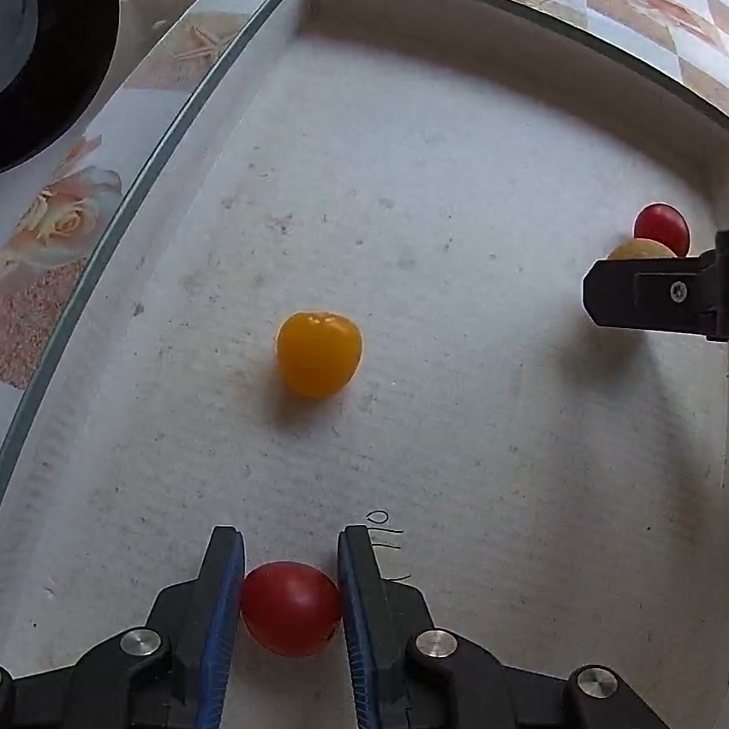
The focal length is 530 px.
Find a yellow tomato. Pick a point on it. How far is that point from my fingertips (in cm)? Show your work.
Where the fingertips would meet: pixel (292, 544), depth ≈ 13.1 cm
Yellow tomato: pixel (318, 353), depth ≈ 12.7 cm
Ahead = object depth − fingertip depth = 12.7 − 13.1 = -0.4 cm
Right of the fingertips ≈ 0.6 cm
Down from the fingertips ≈ -4.8 cm
Distance = √(ahead² + right² + down²) = √((-0.4)² + 0.6² + (-4.8)²) = 4.9 cm
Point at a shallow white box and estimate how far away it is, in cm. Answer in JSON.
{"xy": [459, 35], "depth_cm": 17.8}
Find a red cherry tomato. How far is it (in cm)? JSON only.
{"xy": [289, 608], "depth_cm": 10.9}
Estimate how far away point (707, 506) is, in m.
0.135
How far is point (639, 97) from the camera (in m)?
0.165
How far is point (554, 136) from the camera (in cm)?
17.2
